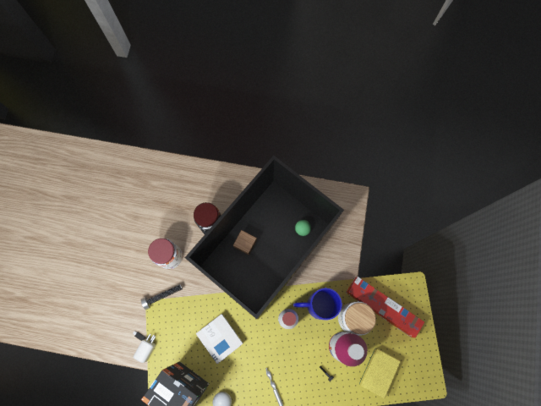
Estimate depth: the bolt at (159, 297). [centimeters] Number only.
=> 107.6
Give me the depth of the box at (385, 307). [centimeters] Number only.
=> 105.7
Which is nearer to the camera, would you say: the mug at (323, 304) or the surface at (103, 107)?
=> mug at (323, 304)
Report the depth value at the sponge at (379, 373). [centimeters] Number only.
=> 102.9
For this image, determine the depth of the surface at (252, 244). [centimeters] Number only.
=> 108.5
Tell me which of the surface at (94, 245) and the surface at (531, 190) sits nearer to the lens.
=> surface at (531, 190)
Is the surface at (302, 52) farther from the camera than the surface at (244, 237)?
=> yes
